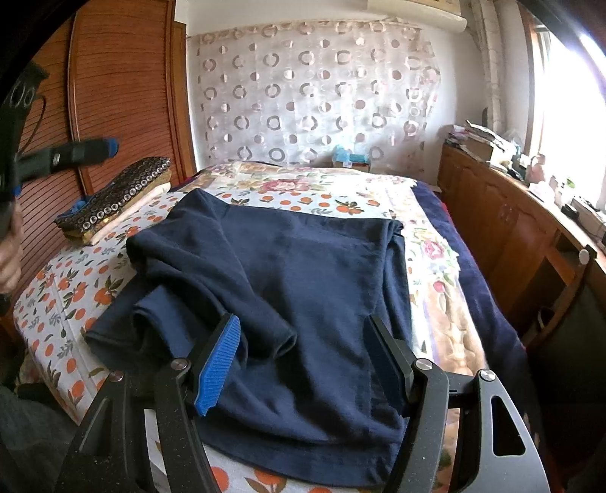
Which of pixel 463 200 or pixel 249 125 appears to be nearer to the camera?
pixel 463 200

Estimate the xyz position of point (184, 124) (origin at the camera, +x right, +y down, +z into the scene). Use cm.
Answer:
(-77.7, -90.0, 126.1)

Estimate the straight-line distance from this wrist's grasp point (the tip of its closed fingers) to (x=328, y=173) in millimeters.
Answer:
1498

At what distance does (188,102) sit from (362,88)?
65.78 inches

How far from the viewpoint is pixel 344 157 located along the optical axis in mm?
1930

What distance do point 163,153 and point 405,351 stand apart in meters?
1.50

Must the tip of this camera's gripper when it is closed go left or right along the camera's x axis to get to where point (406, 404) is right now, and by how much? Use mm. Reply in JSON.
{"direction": "right", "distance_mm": 32}

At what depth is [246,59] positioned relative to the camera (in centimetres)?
154.8

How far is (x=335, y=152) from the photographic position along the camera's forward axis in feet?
6.69

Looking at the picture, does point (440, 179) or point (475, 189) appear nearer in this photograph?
point (475, 189)

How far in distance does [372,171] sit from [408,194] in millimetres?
922

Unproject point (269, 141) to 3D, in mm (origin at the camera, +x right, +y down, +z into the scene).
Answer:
(-308, -1121, 2054)

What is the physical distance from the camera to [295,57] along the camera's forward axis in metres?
1.51

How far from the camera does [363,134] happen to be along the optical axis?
1891 mm

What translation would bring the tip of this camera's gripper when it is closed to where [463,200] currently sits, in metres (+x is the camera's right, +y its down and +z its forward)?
(1.242, -0.502, 1.394)

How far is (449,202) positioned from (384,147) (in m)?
0.76

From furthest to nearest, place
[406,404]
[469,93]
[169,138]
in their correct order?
[469,93]
[169,138]
[406,404]

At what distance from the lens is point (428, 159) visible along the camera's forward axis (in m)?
1.88

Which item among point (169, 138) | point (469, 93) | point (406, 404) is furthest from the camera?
point (469, 93)

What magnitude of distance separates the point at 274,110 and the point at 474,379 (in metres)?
2.30

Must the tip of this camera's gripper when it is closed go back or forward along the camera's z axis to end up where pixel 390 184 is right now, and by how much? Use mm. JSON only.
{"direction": "forward", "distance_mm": 1240}

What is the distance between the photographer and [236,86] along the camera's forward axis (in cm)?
172.7

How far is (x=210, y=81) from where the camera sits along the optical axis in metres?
1.70

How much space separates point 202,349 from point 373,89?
223.8 centimetres

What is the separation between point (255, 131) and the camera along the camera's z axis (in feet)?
6.58

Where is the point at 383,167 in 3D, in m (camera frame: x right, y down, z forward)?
(0.756, -0.867, 2.034)

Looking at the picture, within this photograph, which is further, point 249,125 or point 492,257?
point 249,125
